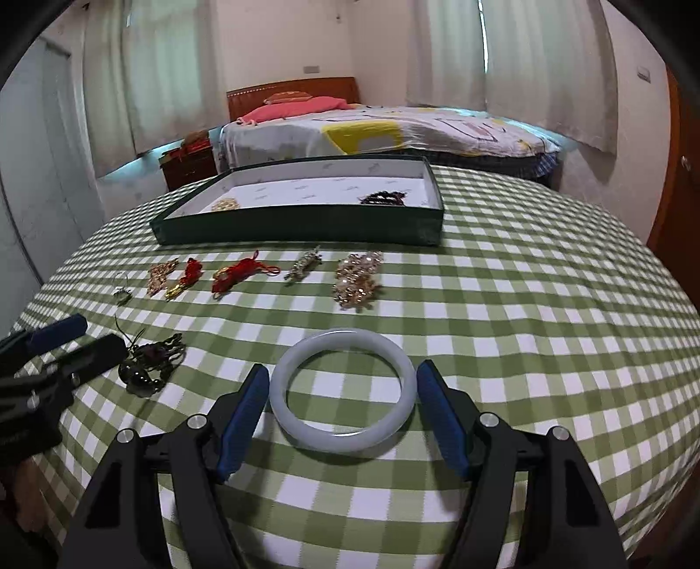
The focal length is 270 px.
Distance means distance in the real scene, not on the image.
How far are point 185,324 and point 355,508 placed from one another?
0.164 m

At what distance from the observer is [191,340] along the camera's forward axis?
160 mm

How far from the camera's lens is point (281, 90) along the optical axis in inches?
77.56

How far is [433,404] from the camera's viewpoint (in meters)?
0.094

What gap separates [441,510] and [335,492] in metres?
0.044

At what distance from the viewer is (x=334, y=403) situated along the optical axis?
0.404 ft

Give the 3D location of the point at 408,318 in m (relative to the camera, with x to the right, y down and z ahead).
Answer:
(0.041, 0.011, 0.161)

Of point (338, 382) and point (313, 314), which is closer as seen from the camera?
point (338, 382)

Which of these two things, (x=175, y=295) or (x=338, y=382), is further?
(x=175, y=295)

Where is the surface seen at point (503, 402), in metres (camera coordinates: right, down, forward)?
(0.081, 0.051, 0.109)

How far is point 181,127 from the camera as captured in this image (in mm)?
1702

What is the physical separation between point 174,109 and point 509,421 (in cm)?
275.3

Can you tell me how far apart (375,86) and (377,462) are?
2.999m

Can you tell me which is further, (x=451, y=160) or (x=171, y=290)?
(x=451, y=160)

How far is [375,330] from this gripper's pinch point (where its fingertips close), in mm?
38

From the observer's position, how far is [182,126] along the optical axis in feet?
5.593

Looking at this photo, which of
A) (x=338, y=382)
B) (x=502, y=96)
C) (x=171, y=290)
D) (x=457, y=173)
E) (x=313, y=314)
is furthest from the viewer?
(x=502, y=96)

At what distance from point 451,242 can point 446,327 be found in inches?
4.20

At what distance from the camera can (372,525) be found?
2.99 inches

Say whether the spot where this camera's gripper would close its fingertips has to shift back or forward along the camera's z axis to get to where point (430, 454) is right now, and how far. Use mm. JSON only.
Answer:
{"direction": "back", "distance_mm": 32}

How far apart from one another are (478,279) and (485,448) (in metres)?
0.148

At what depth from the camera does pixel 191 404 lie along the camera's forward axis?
12.4cm

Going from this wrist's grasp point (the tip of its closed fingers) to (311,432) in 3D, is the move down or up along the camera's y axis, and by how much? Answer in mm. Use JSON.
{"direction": "down", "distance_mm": 18}

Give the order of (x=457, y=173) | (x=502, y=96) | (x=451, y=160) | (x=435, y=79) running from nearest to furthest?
1. (x=457, y=173)
2. (x=451, y=160)
3. (x=502, y=96)
4. (x=435, y=79)

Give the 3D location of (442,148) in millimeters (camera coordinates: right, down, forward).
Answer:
(312, -467, 684)

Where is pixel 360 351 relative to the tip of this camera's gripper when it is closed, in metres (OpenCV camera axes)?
(0.010, -0.009, 0.017)

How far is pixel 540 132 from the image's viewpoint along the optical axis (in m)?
0.987
